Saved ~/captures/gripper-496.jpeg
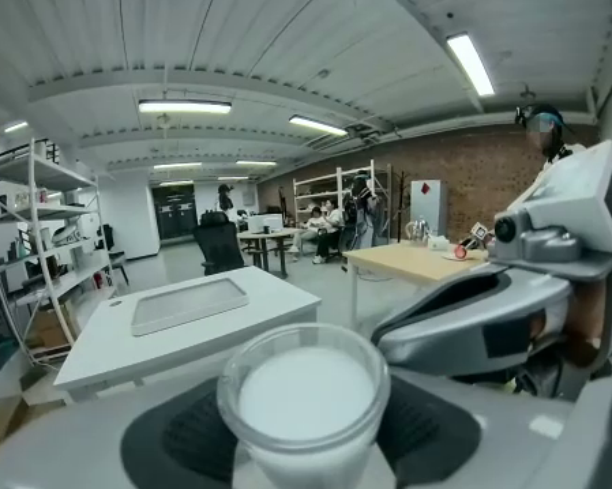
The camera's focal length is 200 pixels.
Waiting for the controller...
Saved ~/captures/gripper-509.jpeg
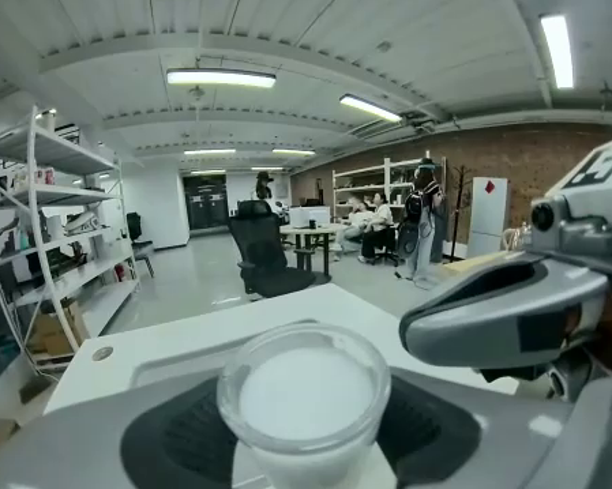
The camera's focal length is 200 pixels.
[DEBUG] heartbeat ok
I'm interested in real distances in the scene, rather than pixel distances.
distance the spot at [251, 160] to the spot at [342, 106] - 2.72 meters
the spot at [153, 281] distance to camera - 2.74 meters
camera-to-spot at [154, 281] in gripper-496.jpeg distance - 3.07 meters
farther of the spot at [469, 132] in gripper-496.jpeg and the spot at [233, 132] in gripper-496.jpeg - the spot at [233, 132] in gripper-496.jpeg
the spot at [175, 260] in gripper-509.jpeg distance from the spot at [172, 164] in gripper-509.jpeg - 2.91 meters
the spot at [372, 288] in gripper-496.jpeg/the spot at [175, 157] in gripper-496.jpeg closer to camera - the spot at [372, 288] in gripper-496.jpeg
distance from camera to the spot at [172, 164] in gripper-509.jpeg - 4.95 meters
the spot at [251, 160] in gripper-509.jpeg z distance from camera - 5.05 meters
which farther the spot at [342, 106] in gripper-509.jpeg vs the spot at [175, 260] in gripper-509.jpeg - the spot at [175, 260] in gripper-509.jpeg
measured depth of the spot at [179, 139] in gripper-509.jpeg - 3.94 meters
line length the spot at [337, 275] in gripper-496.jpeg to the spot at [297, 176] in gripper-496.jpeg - 3.69 meters
